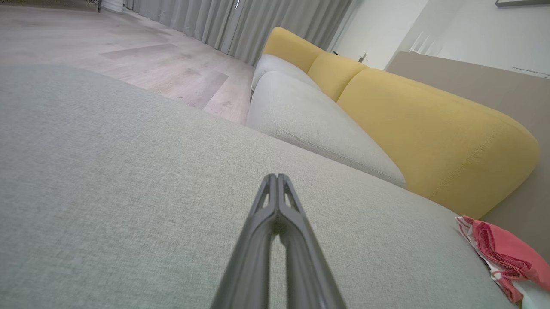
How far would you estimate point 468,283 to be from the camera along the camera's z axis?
0.896 feet

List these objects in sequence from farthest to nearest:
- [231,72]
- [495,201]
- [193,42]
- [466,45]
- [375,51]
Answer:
[193,42], [231,72], [375,51], [466,45], [495,201]

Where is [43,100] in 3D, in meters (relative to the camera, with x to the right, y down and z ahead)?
(-0.251, -0.068, 0.214)

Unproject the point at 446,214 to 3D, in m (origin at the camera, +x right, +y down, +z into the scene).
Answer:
(0.433, 0.128, 0.512)

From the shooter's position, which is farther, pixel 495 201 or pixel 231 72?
pixel 231 72

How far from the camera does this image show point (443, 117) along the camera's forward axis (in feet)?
2.48

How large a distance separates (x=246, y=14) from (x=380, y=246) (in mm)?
3579

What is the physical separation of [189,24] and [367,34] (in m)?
2.47

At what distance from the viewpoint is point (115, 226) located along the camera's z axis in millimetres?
144

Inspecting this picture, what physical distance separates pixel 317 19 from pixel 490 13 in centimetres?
227.2

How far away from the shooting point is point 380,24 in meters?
2.00

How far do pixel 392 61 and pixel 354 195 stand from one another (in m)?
1.78

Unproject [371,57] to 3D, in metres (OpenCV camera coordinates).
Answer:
(0.914, -1.007, 1.958)

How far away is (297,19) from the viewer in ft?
9.96

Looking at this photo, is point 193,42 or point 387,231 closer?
point 387,231

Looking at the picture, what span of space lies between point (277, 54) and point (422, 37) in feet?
4.95

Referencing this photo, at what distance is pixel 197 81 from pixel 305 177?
5.254 feet

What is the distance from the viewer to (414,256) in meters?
0.27

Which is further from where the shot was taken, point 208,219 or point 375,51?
point 375,51

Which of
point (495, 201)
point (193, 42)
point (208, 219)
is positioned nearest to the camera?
point (208, 219)

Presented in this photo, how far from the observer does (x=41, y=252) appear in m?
0.11

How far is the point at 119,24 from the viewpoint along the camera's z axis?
1976 mm

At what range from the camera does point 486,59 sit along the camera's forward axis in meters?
1.19
